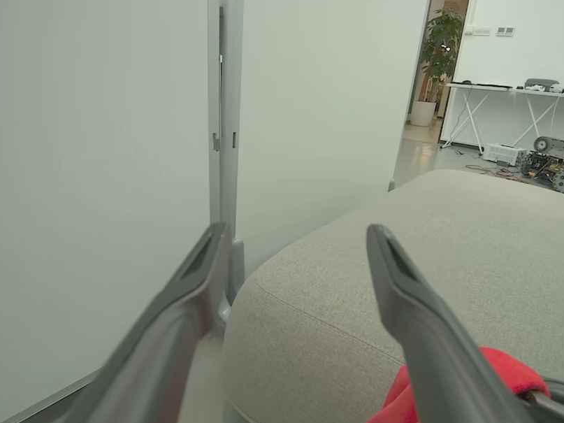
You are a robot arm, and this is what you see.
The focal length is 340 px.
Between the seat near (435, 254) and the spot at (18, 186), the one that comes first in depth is the spot at (18, 186).
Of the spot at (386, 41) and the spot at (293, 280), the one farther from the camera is the spot at (386, 41).
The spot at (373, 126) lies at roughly 1232 millimeters from the camera.
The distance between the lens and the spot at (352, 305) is 443 millimeters.
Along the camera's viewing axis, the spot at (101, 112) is 514 millimeters out.
